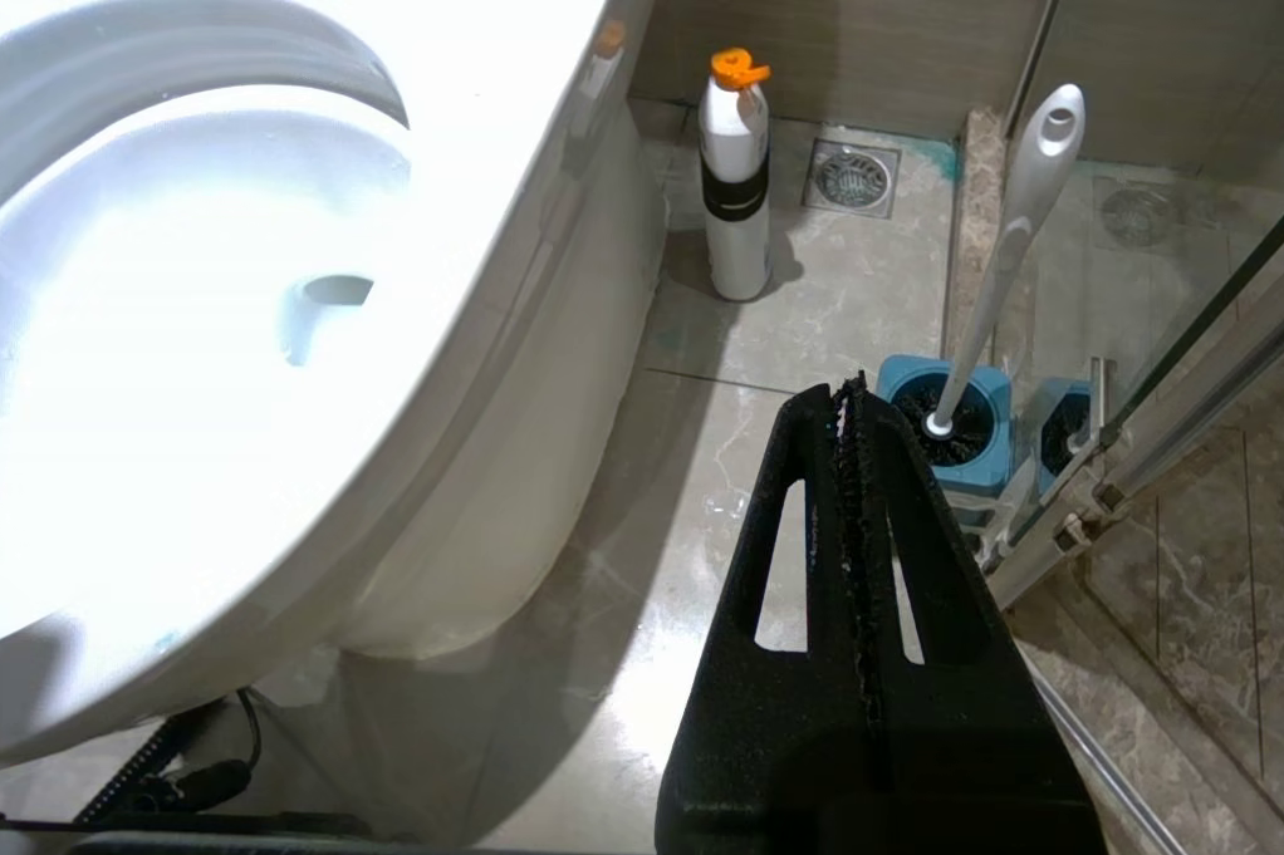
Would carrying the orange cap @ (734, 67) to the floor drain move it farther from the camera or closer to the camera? Farther.
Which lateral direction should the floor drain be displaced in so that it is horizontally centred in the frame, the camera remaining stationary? Left.
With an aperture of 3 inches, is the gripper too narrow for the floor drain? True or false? True.
